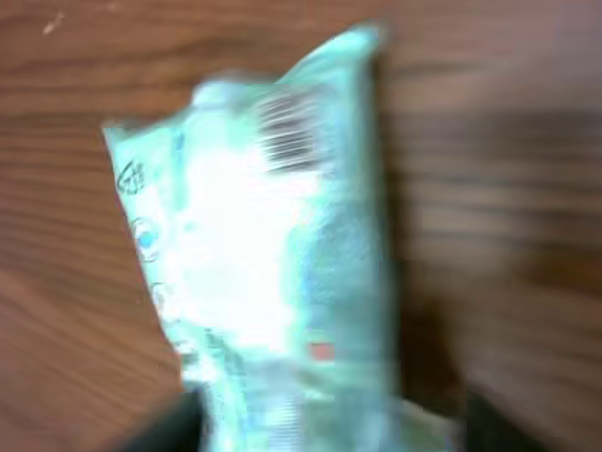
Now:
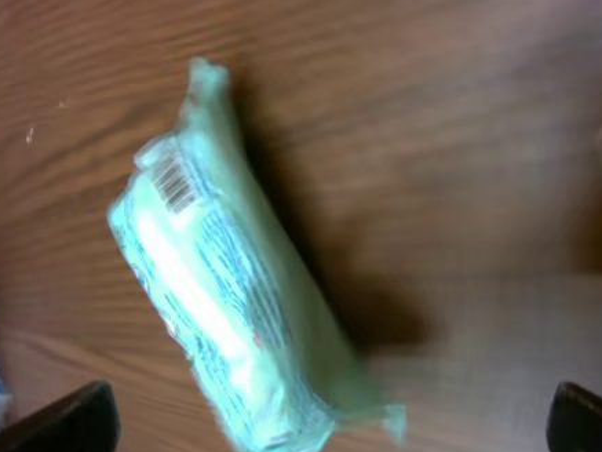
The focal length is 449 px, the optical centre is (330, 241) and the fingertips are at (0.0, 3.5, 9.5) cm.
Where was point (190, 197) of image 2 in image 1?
[307, 164]
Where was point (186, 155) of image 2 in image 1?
[309, 115]
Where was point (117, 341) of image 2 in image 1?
[87, 297]
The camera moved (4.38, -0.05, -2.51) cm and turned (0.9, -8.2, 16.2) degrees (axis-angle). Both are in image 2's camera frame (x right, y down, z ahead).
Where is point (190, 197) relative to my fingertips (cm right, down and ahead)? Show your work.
Same point in image 1: (307, 164)
Lens distortion: small
Corrected for the turn = (307, 164) rotated by (-0.9, 8.2, -16.2) degrees = (351, 172)
Shift in x = 351 - 190 = 161 px
Pixels from centre = 351 - 330 = 21 px
Depth = (focal length · move right - pixels from centre · move ahead) / shift = (449 · 4.38 - 21 · (-2.51)) / 161 = (1966.62 - (-52.71)) / 161 = 2019.33 / 161 = 12.5 cm
Right of the camera = (x - centre x) · depth / focal length = (190 - 330) · 12.5 / 449 = -3.9 cm
Down from the camera = (y - centre y) · depth / focal length = (197 - 241) · 12.5 / 449 = -1.2 cm
Offset = (right, down, depth) - fingertips = (-3.9, -1.2, 12.5) - (0.0, 3.5, 9.5) = (-3.9, -4.7, 3.0) cm
Is that point where the fingertips would close? no
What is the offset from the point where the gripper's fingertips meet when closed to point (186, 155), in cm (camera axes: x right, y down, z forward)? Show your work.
Same point in image 1: (309, 115)
Lens distortion: small
Corrected for the turn = (309, 115) rotated by (-0.9, 8.2, -16.2) degrees = (339, 125)
Shift in x = 339 - 186 = 153 px
Pixels from centre = 339 - 330 = 9 px
Depth = (focal length · move right - pixels from centre · move ahead) / shift = (449 · 4.38 - 9 · (-2.51)) / 153 = (1966.62 - (-22.59)) / 153 = 1989.21 / 153 = 13.0 cm
Right of the camera = (x - centre x) · depth / focal length = (186 - 330) · 13.0 / 449 = -4.2 cm
Down from the camera = (y - centre y) · depth / focal length = (155 - 241) · 13.0 / 449 = -2.5 cm
Offset = (right, down, depth) - fingertips = (-4.2, -2.5, 13.0) - (0.0, 3.5, 9.5) = (-4.2, -6.0, 3.5) cm
Is that point where the fingertips would close? no
